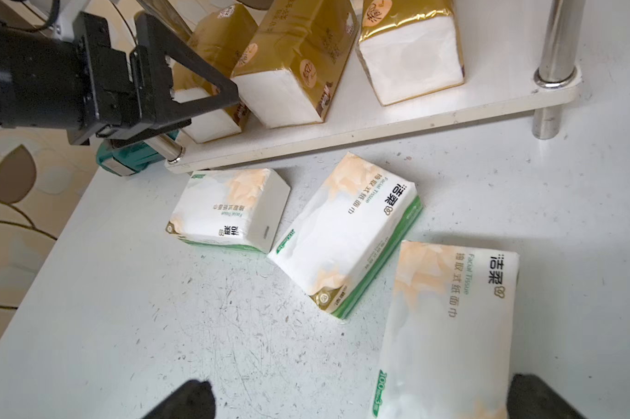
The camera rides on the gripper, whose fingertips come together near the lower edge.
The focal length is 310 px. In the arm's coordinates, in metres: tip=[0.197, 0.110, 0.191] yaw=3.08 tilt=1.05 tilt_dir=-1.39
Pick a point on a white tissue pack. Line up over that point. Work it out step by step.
White tissue pack: pixel (437, 407)
Spot straight below the gripper: (432, 410)
Gap right in the picture ≈ 0.003 m
Gap up in the picture ≈ 0.002 m
Picture right, in the arm's axes = (cos(yaw), sin(yaw)) = (cos(3.08), sin(3.08)) = (-0.998, 0.062)
Picture up, in the arm's axes = (-sin(yaw), cos(yaw)) = (-0.062, -0.998)
Move = gap right · picture right + gap up · picture up = 0.003 · (-0.998, 0.062) + 0.002 · (-0.062, -0.998) = (-0.003, -0.002) m
Target = tip + move = (0.197, 0.110) + (-0.003, -0.002) = (0.194, 0.108) m
Distance to move = √((-0.003)² + (-0.002)²) = 0.004 m
Lined up to begin with (within 0.02 m)? 0.004 < 0.02, so yes
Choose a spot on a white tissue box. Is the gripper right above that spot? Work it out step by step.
White tissue box: pixel (336, 246)
Spot straight below the gripper: (432, 410)
Gap right in the picture ≈ -0.074 m
Gap up in the picture ≈ 0.124 m
Picture right, in the arm's axes = (cos(yaw), sin(yaw)) = (cos(3.08), sin(3.08)) = (-0.998, 0.062)
Picture up, in the arm's axes = (-sin(yaw), cos(yaw)) = (-0.062, -0.998)
Move = gap right · picture right + gap up · picture up = -0.074 · (-0.998, 0.062) + 0.124 · (-0.062, -0.998) = (0.066, -0.128) m
Target = tip + move = (0.197, 0.110) + (0.066, -0.128) = (0.263, -0.018) m
Distance to move = √(0.066² + (-0.128)²) = 0.144 m
Lined up (within 0.02 m)? 0.144 ≥ 0.02, so no
